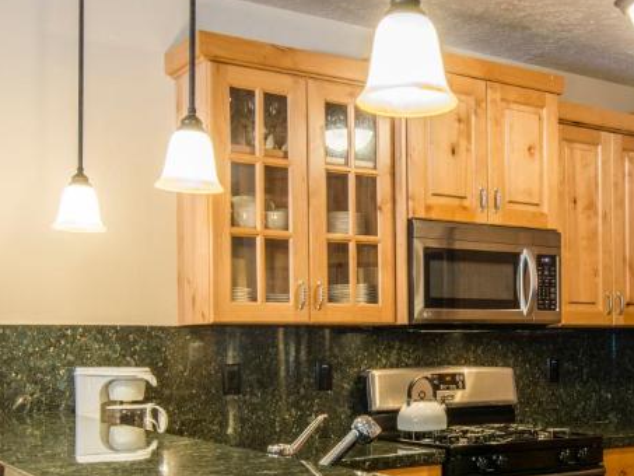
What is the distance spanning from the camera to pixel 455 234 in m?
3.54

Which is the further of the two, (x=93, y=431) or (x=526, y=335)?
(x=526, y=335)

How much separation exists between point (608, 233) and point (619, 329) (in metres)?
0.60

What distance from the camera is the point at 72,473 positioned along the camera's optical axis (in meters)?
1.52

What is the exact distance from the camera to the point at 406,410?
348 centimetres

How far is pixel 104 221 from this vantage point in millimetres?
3375

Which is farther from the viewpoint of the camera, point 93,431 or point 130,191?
point 130,191

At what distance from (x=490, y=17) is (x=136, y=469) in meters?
2.66

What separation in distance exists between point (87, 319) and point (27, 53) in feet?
2.93

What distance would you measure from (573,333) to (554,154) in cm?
94

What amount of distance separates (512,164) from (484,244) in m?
0.38

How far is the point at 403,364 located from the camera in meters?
3.82

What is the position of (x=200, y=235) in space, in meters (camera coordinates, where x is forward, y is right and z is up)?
(3.23, -0.38, 0.00)

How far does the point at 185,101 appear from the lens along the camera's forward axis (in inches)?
134

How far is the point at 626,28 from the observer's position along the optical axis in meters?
3.73

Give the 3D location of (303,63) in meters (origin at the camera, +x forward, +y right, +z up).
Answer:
(3.40, -0.04, 0.61)

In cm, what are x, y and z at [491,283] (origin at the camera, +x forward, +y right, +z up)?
(359, 68, -18)

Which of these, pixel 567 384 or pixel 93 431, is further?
pixel 567 384

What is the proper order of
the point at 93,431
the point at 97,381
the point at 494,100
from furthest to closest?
1. the point at 494,100
2. the point at 97,381
3. the point at 93,431

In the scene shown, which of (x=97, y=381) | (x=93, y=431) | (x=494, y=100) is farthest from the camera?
(x=494, y=100)

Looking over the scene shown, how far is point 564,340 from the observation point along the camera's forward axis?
4.24m

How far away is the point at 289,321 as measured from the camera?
3.27 meters

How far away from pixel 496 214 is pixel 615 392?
4.23 feet
